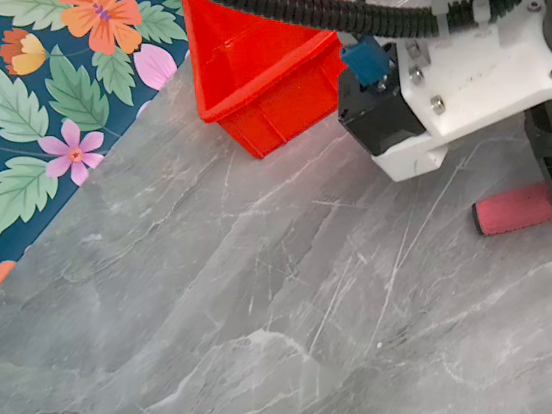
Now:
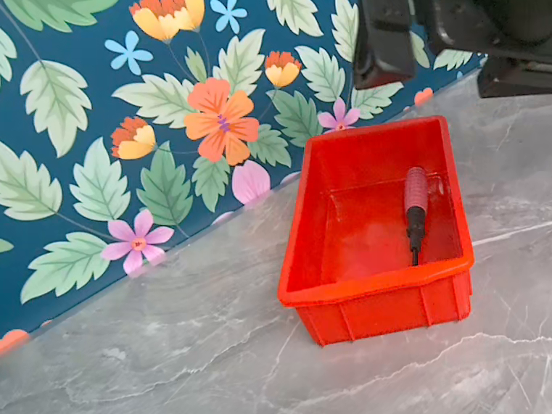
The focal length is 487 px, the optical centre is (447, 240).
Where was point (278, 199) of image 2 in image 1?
[185, 70]
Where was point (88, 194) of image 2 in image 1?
[6, 118]
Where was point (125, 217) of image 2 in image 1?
[52, 132]
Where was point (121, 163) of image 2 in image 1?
[22, 79]
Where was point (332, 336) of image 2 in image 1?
[266, 146]
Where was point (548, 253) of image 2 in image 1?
hidden
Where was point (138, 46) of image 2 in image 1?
out of view
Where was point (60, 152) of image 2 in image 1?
out of view
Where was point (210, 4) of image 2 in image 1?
out of view
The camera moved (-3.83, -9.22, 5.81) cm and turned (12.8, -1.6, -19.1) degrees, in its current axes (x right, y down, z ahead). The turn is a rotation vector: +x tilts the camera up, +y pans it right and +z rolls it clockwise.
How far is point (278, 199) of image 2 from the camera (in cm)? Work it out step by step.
Match in image 1: (185, 70)
Lens distortion: small, but non-square pixels can throw off triangulation
Depth by eye ≈ 51.2 cm
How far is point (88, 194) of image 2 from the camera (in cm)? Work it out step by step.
Match in image 1: (6, 118)
Lens distortion: small, but non-square pixels can throw off triangulation
Depth by eye ≈ 43.8 cm
